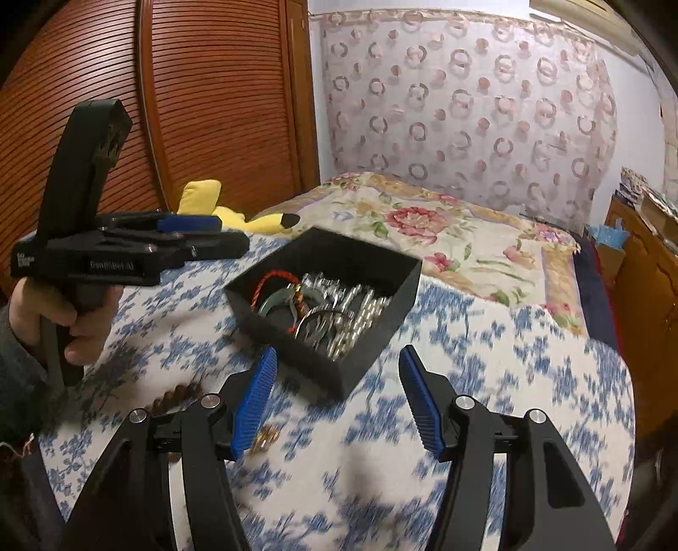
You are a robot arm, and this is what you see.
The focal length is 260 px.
**Find the real distance, not the image one, between the yellow plush toy at column 262, row 224 and the black open box at column 381, row 335.**
60.1 centimeters

**Find the real distance, not the image one, between the slatted wooden wardrobe at column 212, row 105 and point column 151, row 399.**
99.4 centimeters

**Find the real distance, not the image one, between point column 264, row 360 and point column 434, row 224.**
103.3 centimeters

